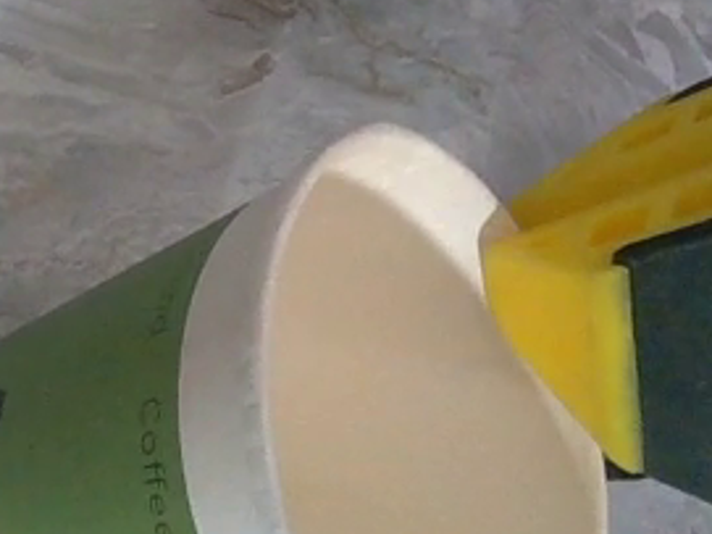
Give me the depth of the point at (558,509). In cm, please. 17
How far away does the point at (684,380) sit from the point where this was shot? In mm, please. 150
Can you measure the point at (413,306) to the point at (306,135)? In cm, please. 14
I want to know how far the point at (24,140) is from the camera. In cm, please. 23
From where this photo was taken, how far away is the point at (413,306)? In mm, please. 171
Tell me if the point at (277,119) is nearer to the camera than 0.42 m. yes
